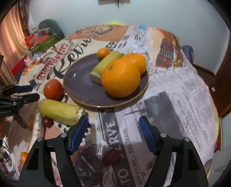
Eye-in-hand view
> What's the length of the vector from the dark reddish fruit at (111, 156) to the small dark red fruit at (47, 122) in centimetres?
Around 12.9 centimetres.
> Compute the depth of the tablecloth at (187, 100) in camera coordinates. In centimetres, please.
Around 14.2 centimetres.
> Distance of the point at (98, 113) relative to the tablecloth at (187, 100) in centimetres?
Around 18.8 centimetres.
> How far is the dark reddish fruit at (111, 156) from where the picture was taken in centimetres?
Around 10.6 centimetres.
